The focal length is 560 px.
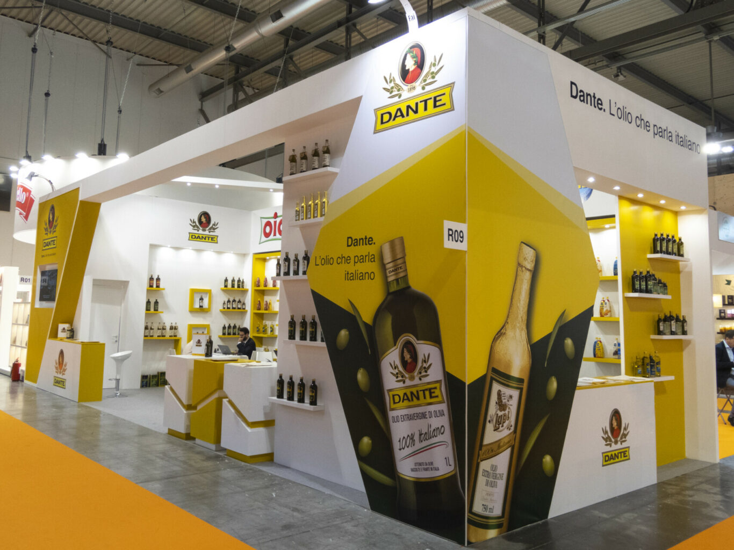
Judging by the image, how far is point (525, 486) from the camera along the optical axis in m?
3.68

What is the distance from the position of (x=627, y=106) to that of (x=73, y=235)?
8095 millimetres

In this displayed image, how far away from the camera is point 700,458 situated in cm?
562

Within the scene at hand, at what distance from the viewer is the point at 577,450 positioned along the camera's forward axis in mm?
4078

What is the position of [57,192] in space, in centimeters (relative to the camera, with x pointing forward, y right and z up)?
(967, -536, 143)

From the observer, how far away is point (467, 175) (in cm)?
347

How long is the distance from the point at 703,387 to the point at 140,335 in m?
8.51

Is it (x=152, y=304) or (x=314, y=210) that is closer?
(x=314, y=210)

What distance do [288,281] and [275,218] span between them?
5666mm

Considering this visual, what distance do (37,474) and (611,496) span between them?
4.53 m

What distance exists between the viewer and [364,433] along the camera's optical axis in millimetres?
4043

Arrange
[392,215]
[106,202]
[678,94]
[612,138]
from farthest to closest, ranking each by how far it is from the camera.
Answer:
1. [678,94]
2. [106,202]
3. [612,138]
4. [392,215]

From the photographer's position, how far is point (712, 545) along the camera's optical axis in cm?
338

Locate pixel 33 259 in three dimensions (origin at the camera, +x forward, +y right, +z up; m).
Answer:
(13.77, -8.25, 0.38)

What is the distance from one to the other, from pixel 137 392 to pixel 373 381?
674 cm

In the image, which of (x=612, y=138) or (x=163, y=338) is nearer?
(x=612, y=138)

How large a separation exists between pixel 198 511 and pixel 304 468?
1.21 metres

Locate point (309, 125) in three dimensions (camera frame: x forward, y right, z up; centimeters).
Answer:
(505, -52, 136)

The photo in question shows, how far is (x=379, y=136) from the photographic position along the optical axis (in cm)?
410

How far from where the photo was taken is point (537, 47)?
4.15 metres

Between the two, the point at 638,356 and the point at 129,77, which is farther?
the point at 129,77

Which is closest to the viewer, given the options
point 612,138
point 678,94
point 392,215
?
point 392,215

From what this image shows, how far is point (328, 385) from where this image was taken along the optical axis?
4.64 metres
